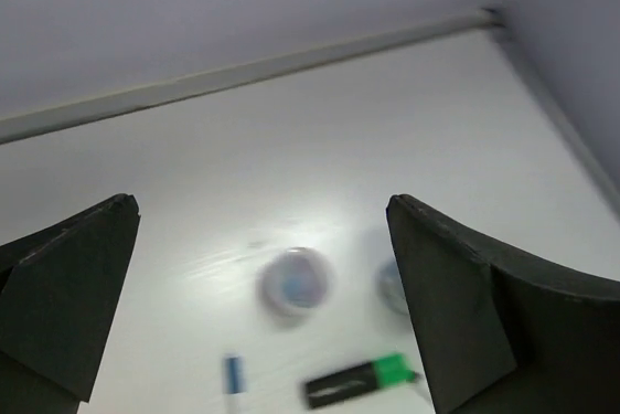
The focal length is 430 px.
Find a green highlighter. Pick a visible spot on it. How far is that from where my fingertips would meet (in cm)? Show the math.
Where the fingertips would meet: at (259, 202), depth ≈ 14.9 cm
Green highlighter: at (385, 372), depth ≈ 40.7 cm
Forward = object depth − fingertip depth = 40.7 − 14.9 = 25.8 cm
Right of the fingertips ≈ 10.9 cm
Down from the fingertips ≈ 19.0 cm
Straight-line distance = √(forward² + right² + down²) = √(25.8² + 10.9² + 19.0²) = 33.8 cm
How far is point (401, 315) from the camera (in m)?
0.450
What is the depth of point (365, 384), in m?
0.401
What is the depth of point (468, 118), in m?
0.578
